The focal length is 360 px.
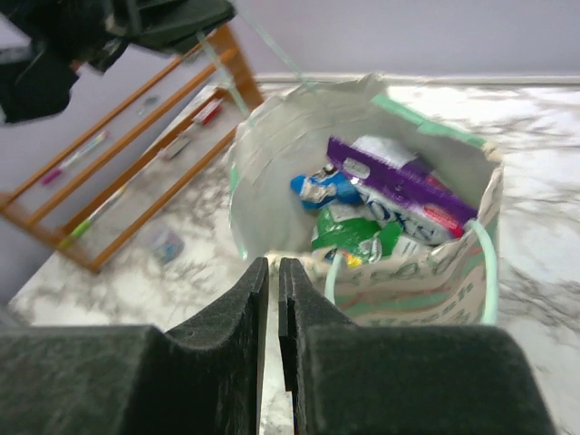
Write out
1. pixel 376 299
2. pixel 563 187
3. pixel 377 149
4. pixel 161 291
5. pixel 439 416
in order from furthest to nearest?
1. pixel 161 291
2. pixel 563 187
3. pixel 377 149
4. pixel 376 299
5. pixel 439 416

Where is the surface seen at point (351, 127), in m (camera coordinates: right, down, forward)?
(0.055, -0.085, 0.330)

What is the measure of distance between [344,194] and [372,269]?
0.422 ft

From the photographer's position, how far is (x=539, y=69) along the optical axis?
583mm

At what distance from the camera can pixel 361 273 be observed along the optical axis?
0.22 metres

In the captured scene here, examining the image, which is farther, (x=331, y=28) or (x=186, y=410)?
(x=331, y=28)

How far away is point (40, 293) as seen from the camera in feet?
2.25

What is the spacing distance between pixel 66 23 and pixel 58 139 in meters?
0.50

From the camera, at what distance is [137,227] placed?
674 millimetres

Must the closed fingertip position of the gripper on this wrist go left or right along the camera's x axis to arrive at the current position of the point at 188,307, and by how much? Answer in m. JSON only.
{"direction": "left", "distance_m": 0.151}

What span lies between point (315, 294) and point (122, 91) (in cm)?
89.3

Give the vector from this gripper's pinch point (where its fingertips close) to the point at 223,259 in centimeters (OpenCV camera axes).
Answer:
(-10.3, 4.7, 42.7)

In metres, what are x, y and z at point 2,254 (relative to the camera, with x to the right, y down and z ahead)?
(-0.586, 0.071, 0.714)

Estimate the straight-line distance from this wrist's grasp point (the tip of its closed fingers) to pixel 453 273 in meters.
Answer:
0.13

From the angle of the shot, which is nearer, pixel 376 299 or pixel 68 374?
pixel 68 374

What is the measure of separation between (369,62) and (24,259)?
833mm

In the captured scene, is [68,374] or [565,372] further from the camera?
[565,372]

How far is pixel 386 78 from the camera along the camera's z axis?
72.3 centimetres

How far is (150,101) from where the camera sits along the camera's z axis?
66.9 cm

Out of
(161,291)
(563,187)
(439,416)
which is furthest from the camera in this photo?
(161,291)

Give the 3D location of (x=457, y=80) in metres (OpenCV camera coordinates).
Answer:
(0.302, -0.254, 0.645)

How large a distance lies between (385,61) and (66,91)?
58.1 cm

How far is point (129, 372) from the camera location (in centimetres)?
3.2

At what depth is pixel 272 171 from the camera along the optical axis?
1.097 feet

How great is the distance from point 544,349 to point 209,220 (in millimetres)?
511

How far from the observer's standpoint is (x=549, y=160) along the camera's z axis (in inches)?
19.00

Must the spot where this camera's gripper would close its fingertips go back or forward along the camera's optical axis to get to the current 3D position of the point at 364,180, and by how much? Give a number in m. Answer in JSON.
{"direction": "forward", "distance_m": 0.148}
